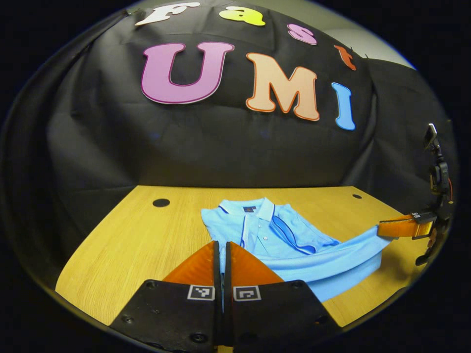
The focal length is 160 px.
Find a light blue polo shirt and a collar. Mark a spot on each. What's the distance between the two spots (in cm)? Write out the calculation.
Light blue polo shirt: at (256, 223), depth ~ 36.6 cm
Collar: at (230, 206), depth ~ 45.5 cm
Difference across the image ~ 6.9 cm
Depth difference = 45.5 - 36.6 = 8.9 cm
Total distance = sqrt(difference across the image**2 + depth difference**2) = sqrt(6.9**2 + 8.9**2) = 11.3 cm
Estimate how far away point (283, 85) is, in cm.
45.4
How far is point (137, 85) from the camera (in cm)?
39.7
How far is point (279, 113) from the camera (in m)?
0.499
